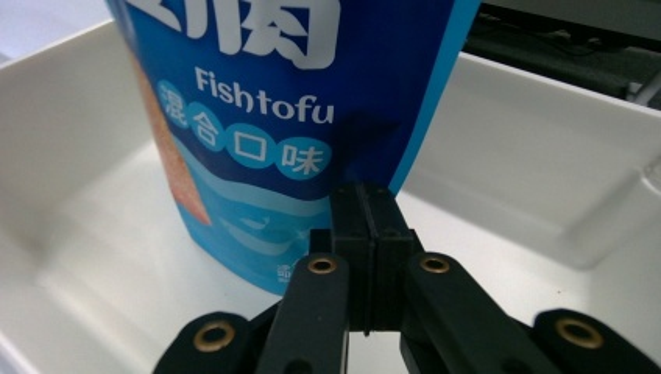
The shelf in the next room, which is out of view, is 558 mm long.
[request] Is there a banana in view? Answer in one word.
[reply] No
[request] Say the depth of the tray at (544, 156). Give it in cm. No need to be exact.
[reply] 18 cm
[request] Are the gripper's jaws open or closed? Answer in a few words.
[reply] Closed together
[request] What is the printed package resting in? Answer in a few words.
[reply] A white plastic tray
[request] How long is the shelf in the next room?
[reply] The shelf in the next room is 558 mm long.
